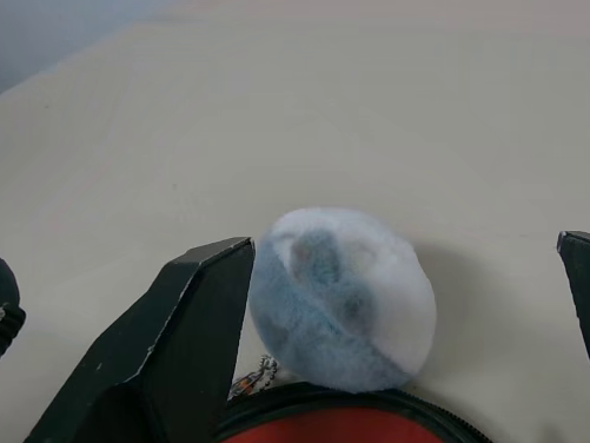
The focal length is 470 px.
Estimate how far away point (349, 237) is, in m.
0.169
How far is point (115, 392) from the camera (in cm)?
5.7
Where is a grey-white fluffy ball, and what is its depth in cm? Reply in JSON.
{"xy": [342, 297], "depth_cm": 15.3}
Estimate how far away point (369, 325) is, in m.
0.153
